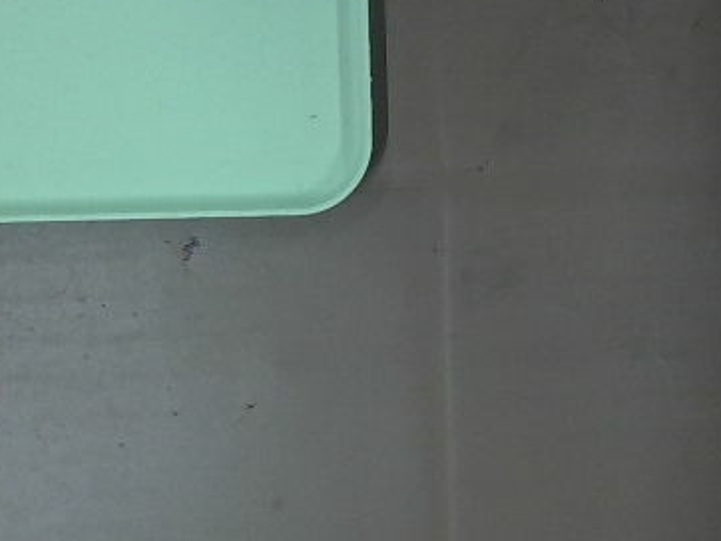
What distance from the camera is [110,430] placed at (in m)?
0.458

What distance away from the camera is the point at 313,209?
0.430 m

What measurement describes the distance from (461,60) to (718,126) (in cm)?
12.5

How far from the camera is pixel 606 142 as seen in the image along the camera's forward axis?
42.8 cm

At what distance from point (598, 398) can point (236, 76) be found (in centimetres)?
23.3

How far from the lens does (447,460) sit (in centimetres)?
45.5

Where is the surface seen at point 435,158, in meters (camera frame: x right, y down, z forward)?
(0.035, -0.053, 0.432)

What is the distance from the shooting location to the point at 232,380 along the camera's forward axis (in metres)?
0.452

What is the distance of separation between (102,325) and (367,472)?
0.484 ft

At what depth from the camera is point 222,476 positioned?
46.0cm

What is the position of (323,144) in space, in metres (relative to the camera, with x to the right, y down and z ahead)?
(-0.017, -0.059, 0.432)

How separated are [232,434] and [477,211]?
16.2 centimetres

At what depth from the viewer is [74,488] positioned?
0.463 metres

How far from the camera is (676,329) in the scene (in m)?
0.441

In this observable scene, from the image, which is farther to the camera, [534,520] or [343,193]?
[534,520]

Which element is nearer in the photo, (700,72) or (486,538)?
(700,72)

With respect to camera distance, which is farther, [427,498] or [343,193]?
[427,498]

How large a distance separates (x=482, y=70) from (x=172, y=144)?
14.8cm

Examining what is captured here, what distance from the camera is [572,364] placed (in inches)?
17.53

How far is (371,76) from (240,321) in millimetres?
132

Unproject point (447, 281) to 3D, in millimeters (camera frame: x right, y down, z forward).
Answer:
(42, 5, 441)
